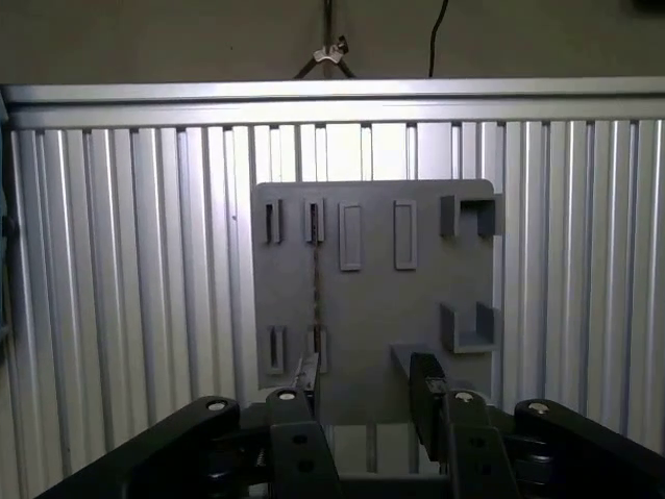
From the viewpoint of this photo, the spot at pixel (20,74) is 1070 millimetres away.
Between the spot at pixel (402,221) and the spot at pixel (47,238), the distance is 306 millimetres.
The camera sees the spot at pixel (540,129) at a depth of 358 millimetres.
Seen from the camera, the spot at pixel (115,26) lies at a depth of 1065 millimetres.
The distance between the camera and the spot at pixel (47,238) comes out to 353 millimetres.
From where the picture was taken, the spot at pixel (100,202) is about 352 millimetres away.
